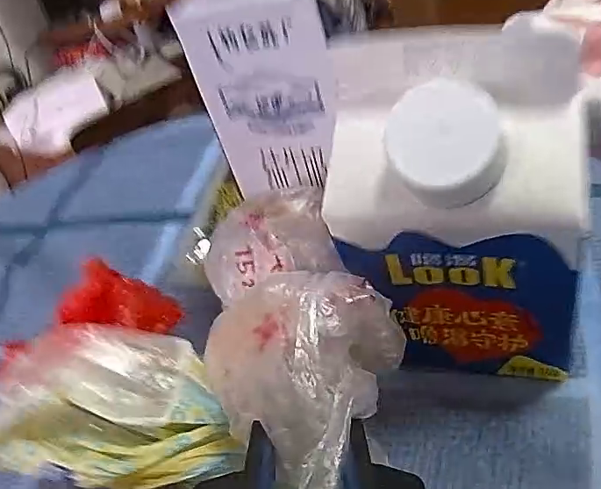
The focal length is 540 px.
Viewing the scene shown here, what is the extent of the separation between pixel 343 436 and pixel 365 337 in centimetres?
2.7

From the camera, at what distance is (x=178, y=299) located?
0.253 metres

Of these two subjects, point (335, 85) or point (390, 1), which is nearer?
point (335, 85)

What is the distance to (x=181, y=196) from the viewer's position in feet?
1.056

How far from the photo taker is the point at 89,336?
0.182 meters

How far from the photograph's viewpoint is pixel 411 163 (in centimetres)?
12.9

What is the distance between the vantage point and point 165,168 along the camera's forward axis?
35.1 cm

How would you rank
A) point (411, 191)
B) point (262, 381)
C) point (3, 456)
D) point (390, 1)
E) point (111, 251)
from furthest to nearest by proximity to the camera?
1. point (390, 1)
2. point (111, 251)
3. point (3, 456)
4. point (411, 191)
5. point (262, 381)

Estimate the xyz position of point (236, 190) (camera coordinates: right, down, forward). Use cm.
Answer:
(-3.3, -2.8, 28.1)

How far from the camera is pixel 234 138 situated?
196 millimetres

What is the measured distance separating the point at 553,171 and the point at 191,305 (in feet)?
0.569

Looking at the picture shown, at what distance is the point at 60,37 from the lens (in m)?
1.363

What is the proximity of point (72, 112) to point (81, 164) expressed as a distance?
780mm

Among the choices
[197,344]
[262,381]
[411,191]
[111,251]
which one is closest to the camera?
[262,381]

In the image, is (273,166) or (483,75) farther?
(273,166)

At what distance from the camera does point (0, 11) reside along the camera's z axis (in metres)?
1.286

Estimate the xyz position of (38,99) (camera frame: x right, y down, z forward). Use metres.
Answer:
(-0.569, -0.328, 1.062)

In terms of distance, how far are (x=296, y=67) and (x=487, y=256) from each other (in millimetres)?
81

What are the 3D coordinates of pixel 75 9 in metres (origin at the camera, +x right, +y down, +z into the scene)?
(-0.647, -0.698, 1.380)

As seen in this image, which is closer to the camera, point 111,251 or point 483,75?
point 483,75

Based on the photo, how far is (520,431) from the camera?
157mm

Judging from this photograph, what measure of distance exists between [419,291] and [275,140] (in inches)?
2.86
